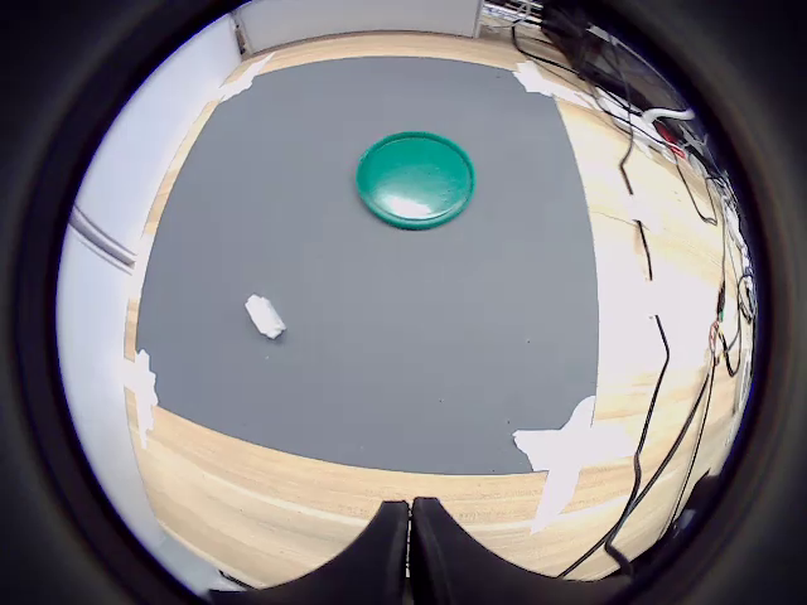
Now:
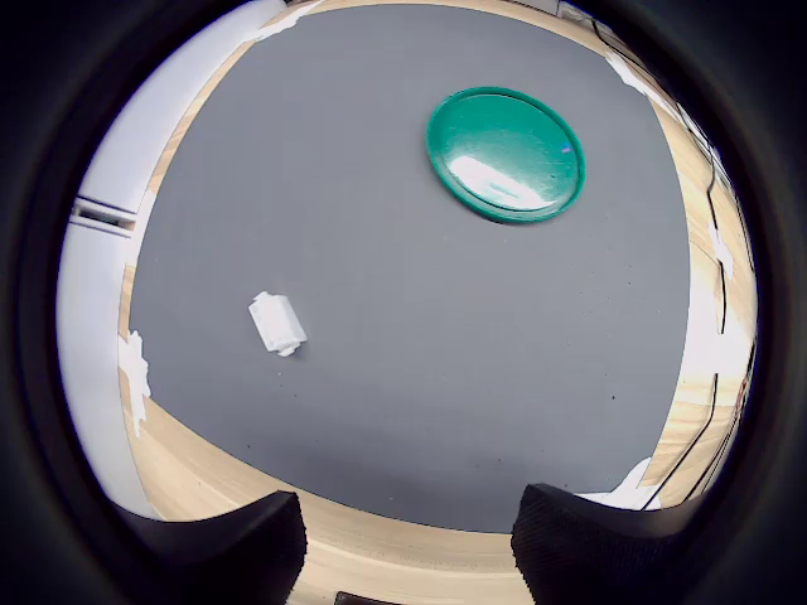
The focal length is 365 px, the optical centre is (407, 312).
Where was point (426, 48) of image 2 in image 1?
[355, 105]
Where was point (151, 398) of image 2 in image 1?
[159, 405]
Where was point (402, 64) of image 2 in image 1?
[337, 123]
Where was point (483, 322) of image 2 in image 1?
[407, 298]
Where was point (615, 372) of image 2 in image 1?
[525, 322]
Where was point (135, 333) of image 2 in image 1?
[142, 351]
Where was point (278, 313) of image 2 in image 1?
[264, 308]
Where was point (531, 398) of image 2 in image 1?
[454, 349]
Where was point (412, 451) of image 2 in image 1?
[372, 402]
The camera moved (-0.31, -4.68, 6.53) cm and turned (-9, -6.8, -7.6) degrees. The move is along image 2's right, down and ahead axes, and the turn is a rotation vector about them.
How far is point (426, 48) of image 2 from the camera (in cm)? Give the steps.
Same point in image 1: (355, 105)
Lens distortion: too large to triangulate
Depth ≈ 16.6 cm
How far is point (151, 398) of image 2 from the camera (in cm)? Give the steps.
Same point in image 1: (159, 405)
Lens distortion: too large to triangulate
Depth ≈ 18.0 cm
